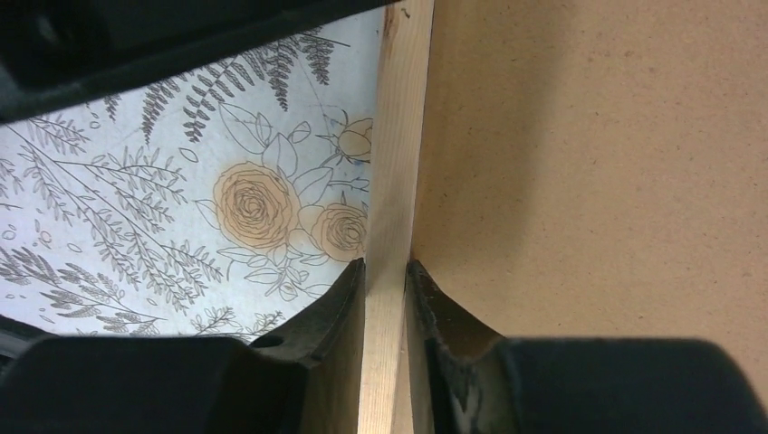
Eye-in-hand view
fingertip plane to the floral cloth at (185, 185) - 41 millimeters.
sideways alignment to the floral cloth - Left: 89 millimeters.
